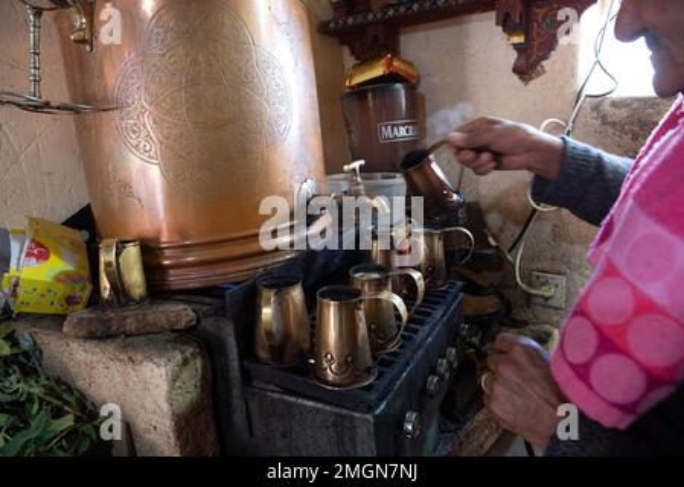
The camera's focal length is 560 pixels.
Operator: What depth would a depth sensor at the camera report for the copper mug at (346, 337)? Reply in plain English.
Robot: From where the picture was taken, the copper mug at (346, 337) is about 663 millimetres away.
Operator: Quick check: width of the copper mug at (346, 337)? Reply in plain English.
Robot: The real-world width of the copper mug at (346, 337) is close to 109 millimetres.
